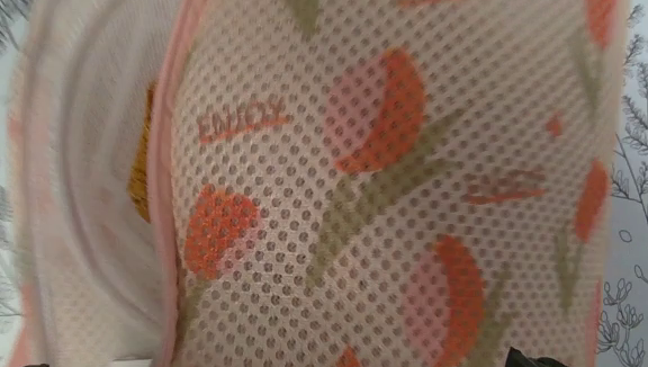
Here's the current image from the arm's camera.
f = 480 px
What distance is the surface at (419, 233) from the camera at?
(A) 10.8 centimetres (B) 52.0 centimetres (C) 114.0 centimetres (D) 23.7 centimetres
A
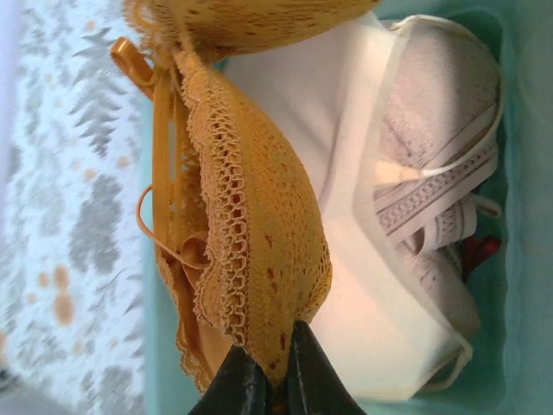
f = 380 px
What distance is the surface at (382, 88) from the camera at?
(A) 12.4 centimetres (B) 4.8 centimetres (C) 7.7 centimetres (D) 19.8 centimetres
D
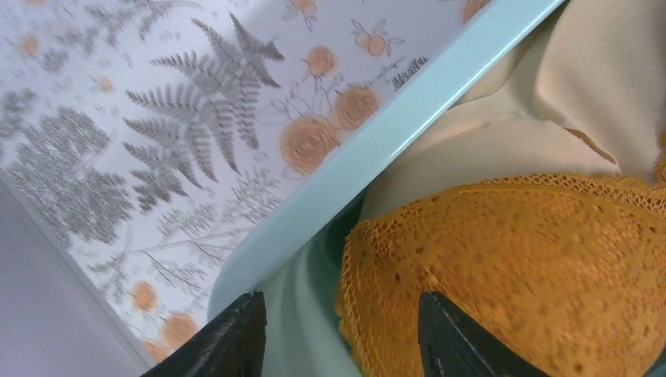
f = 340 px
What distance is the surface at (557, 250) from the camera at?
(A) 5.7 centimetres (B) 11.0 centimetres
B
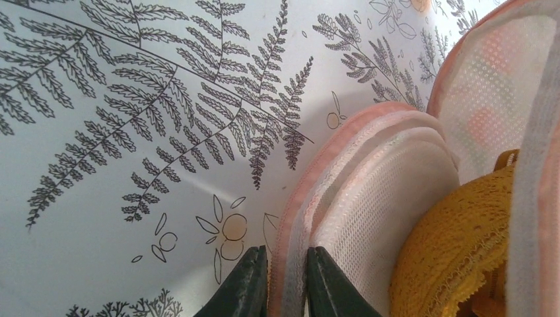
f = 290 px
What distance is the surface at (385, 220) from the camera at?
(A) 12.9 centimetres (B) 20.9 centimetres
A
